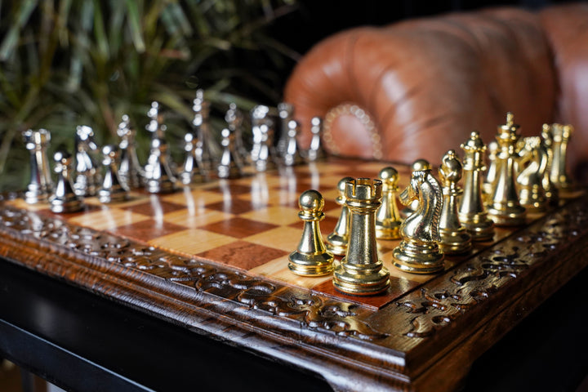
Length of the straight line joining point (162, 333) and the chessboard seen at (247, 224)? 5.7 in
Length of the straight line joining point (32, 248) and point (27, 318)? 3.0 in
Depth to the chessboard seen at (247, 224), please. 26.0 in
Point (162, 333) closer than point (504, 183)? Yes
What is the depth value of point (27, 318)? 22.3 in
